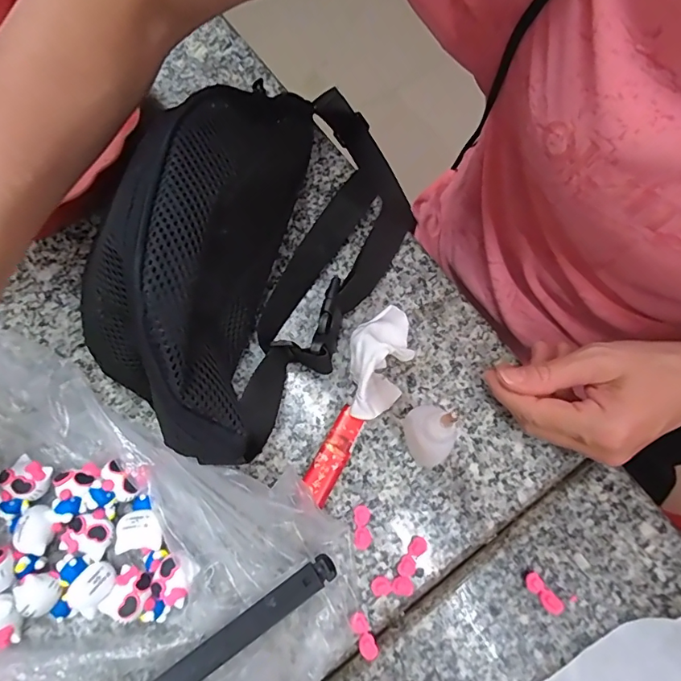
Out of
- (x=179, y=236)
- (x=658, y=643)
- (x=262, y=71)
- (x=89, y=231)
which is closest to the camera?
(x=179, y=236)

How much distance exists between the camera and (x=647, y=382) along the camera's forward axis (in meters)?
0.253

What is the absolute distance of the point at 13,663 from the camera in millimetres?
247

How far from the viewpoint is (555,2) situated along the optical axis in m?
0.213

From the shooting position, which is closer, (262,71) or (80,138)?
(80,138)

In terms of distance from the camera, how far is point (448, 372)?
0.320 m

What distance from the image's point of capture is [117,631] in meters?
0.269

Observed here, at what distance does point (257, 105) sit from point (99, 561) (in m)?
0.312

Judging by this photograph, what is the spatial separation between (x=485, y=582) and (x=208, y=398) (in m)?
0.195

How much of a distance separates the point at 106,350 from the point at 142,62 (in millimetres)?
169

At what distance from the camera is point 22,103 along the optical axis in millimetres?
222

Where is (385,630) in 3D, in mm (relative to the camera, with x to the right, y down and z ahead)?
(26, 170, 270)

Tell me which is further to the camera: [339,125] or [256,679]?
[339,125]

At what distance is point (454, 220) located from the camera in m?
0.426

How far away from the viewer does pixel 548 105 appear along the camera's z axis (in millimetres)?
229

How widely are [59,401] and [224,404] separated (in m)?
0.131

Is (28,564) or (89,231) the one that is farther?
(89,231)

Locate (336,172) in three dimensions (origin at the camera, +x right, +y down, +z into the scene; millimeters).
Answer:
(-4, -136, 372)

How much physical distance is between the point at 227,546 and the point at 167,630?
0.054 metres

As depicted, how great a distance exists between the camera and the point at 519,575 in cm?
27.4

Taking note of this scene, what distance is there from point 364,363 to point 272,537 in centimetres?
12.1

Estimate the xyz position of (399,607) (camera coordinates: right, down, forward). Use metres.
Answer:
(0.035, 0.160, 0.276)

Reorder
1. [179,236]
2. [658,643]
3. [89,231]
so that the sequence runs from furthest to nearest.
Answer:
[89,231], [658,643], [179,236]
